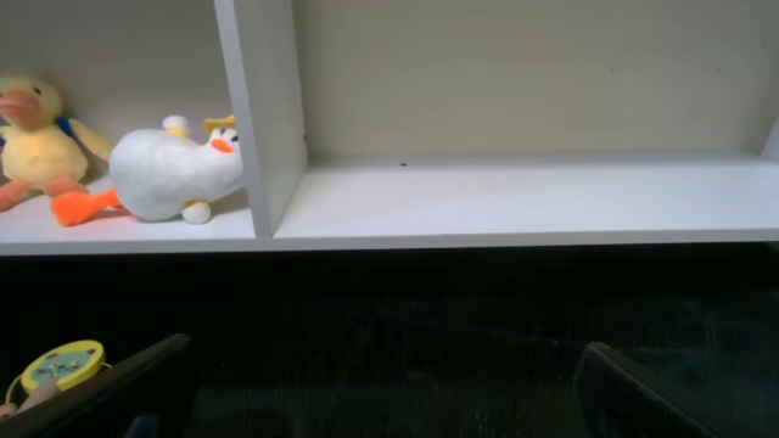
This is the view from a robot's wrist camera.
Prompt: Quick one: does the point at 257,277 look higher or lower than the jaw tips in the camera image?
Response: The point at 257,277 is higher in the camera image.

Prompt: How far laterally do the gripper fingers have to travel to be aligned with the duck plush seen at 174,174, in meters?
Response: Approximately 0.171 m left.

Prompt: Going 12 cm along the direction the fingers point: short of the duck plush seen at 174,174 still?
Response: Yes

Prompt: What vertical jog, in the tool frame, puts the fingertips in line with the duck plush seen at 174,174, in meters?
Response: Move the gripper 0.040 m down.

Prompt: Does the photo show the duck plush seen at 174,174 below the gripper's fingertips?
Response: No.

